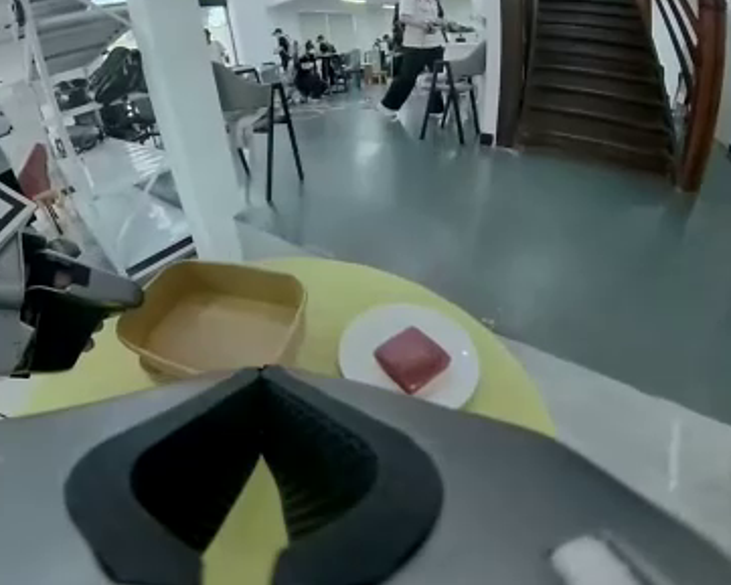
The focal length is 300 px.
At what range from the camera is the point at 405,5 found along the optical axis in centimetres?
215.4

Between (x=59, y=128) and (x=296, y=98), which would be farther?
(x=296, y=98)

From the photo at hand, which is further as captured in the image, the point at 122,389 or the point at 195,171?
the point at 195,171

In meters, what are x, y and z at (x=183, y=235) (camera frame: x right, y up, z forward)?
(-1.026, 0.294, 1.515)

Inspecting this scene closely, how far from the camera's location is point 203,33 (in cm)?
84.1

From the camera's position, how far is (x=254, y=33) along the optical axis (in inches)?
188.39

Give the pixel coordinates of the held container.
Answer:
[217, 318]

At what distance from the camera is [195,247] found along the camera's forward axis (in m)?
1.58

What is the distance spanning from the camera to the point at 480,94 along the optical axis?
2.15 metres

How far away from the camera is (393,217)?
1.44 meters

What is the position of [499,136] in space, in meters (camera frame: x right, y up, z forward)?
(1.060, 1.089, 2.145)

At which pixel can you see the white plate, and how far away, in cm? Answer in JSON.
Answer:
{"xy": [367, 349], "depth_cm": 36.5}

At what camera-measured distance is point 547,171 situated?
186.4 cm

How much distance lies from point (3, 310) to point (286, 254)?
3.993ft

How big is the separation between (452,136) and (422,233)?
5.122ft

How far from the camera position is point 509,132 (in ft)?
6.85

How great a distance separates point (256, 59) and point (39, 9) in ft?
18.39

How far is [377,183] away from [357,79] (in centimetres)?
461.1

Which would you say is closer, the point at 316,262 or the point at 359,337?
the point at 359,337
